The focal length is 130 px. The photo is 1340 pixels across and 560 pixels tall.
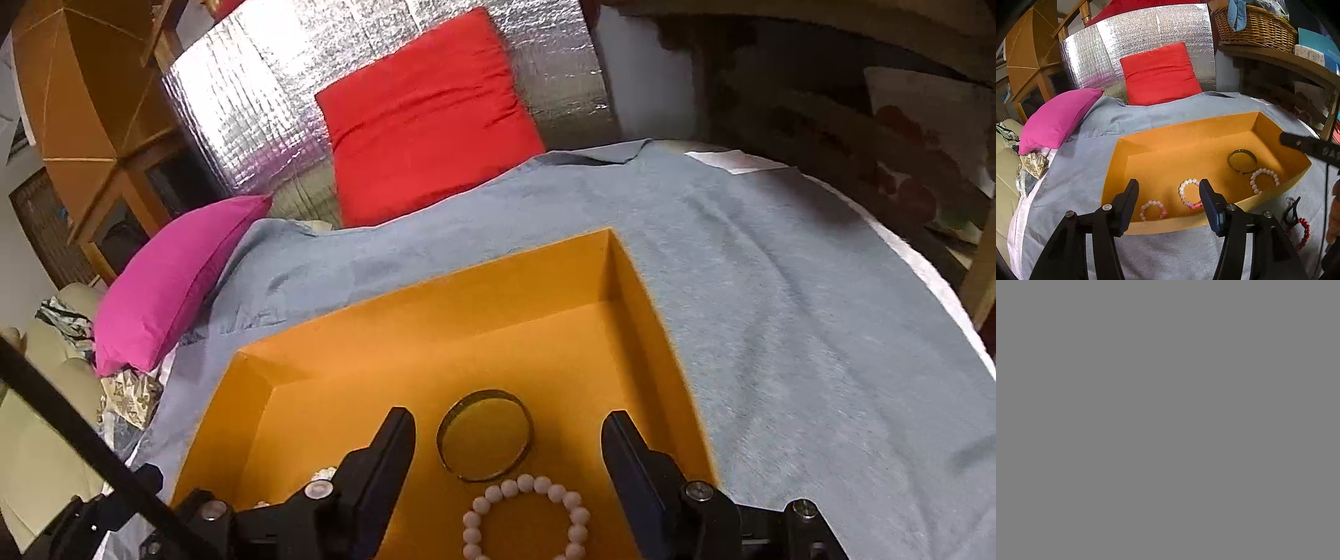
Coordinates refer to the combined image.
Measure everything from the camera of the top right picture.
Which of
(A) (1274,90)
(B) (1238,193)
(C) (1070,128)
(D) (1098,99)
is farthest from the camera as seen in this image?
(A) (1274,90)

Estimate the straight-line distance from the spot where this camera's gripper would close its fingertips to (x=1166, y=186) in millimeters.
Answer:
117

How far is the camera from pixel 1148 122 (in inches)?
17.26

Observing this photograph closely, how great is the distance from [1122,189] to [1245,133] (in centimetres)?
33.0

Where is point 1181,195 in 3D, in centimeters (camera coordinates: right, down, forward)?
(2.4, 8.2, 21.5)

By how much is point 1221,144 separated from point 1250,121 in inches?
4.27

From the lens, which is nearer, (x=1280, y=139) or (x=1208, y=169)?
(x=1280, y=139)

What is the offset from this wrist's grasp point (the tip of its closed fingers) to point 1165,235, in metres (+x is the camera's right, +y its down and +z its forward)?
(-0.003, 0.101, 0.042)

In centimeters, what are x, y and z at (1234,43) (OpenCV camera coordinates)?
(32.7, -51.0, 43.3)

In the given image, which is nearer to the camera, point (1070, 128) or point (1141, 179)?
point (1141, 179)

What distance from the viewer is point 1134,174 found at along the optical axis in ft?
0.909

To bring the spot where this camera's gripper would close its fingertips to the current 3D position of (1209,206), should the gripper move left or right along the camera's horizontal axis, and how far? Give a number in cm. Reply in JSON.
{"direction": "right", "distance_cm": 3.0}

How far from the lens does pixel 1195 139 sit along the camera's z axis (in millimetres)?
311

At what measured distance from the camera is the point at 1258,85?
0.716m

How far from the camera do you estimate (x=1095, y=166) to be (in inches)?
12.64

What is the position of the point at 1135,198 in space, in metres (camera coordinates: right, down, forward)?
(-0.027, 0.042, 0.101)

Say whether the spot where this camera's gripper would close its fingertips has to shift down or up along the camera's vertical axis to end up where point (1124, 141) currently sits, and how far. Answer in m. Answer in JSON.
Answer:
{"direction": "up", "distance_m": 0.050}

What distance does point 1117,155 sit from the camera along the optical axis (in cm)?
26.6

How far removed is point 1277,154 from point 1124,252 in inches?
14.36

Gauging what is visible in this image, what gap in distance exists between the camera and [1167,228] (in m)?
0.157

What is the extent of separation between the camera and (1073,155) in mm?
376

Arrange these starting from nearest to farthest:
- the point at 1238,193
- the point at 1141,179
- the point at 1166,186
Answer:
1. the point at 1238,193
2. the point at 1166,186
3. the point at 1141,179

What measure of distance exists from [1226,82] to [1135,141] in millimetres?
903

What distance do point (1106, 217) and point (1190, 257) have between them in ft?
0.505

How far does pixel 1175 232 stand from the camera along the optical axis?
0.174m

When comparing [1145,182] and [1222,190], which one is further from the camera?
[1145,182]

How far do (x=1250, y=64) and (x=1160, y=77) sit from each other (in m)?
0.721
